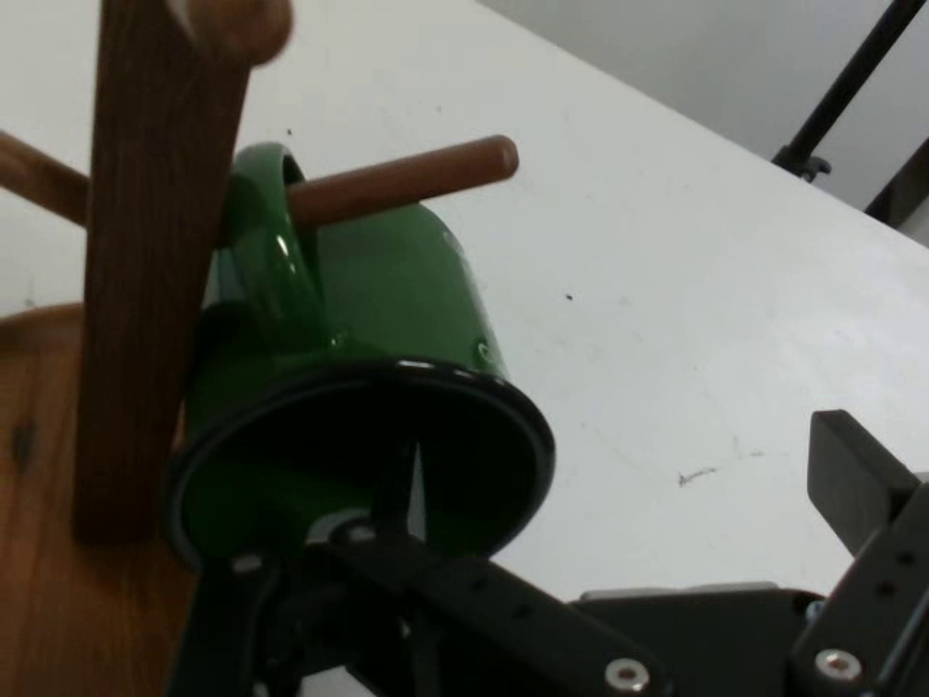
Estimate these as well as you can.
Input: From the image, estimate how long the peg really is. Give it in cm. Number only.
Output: 5
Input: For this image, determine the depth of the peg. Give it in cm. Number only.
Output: 18
